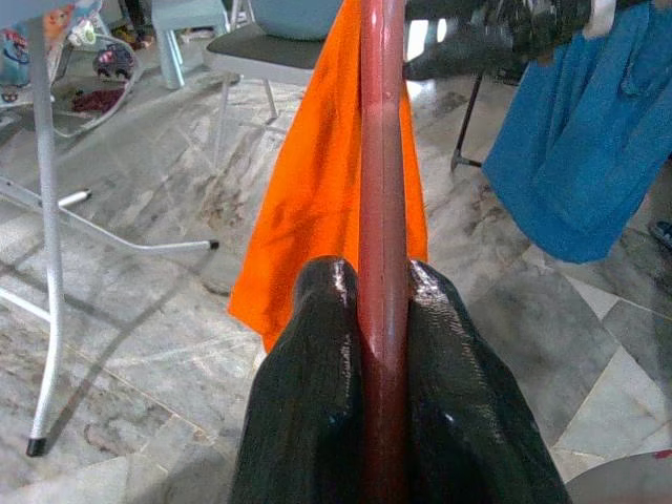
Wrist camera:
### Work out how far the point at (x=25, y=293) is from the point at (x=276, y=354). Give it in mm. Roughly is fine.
1231 millimeters

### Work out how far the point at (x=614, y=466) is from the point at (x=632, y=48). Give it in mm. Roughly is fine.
725 millimeters

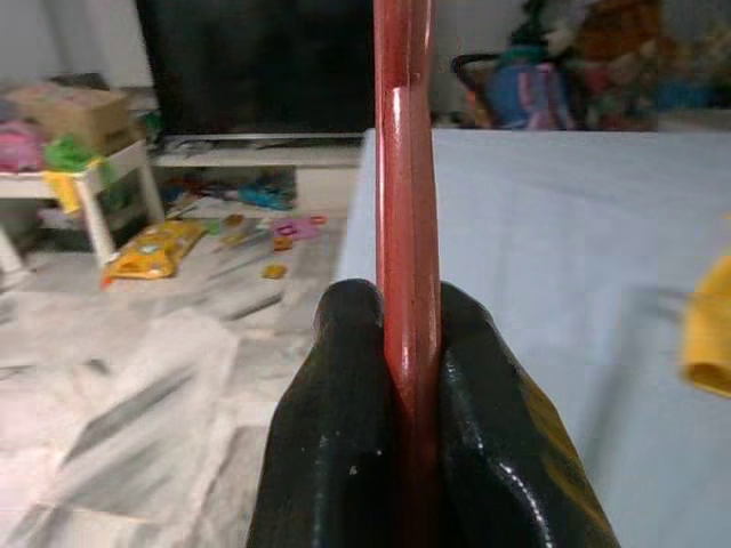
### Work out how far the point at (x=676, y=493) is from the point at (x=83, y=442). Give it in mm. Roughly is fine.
1250 millimeters

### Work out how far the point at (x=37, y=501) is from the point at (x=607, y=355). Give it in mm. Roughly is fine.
1173 millimeters

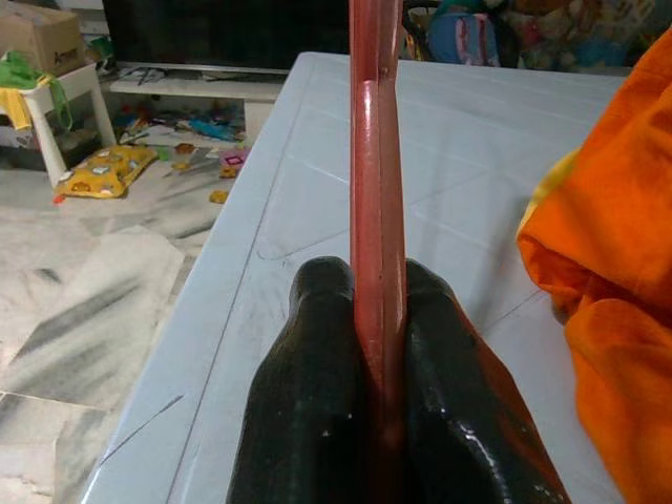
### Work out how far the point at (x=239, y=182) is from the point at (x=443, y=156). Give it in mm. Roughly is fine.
197 millimeters

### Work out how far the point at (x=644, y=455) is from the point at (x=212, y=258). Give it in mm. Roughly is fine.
235 millimeters

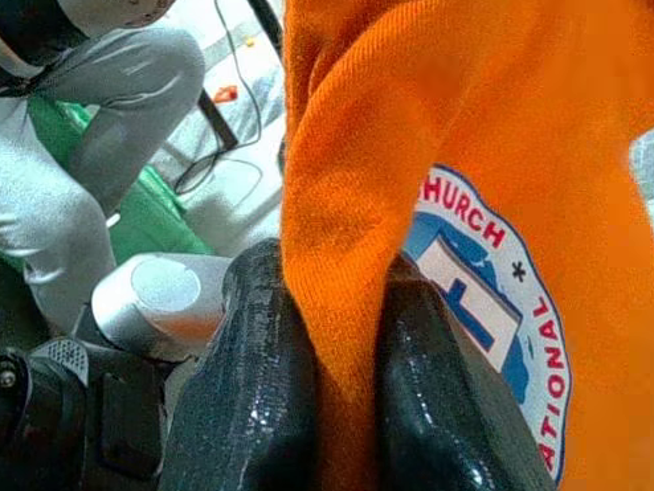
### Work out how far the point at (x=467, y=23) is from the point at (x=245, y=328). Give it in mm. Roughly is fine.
52 millimeters

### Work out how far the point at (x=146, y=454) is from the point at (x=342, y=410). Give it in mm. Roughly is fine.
270 millimeters

